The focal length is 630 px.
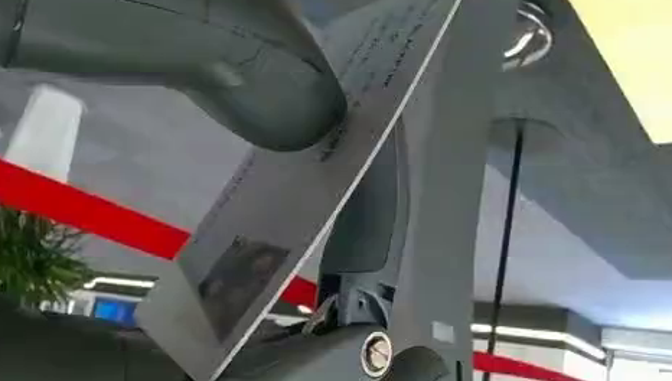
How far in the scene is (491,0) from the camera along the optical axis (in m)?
1.23

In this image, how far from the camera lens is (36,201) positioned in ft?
2.44

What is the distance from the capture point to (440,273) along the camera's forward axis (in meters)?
1.12

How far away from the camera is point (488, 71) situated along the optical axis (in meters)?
1.26

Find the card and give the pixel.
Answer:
[306,168]

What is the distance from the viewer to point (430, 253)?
1.10 m
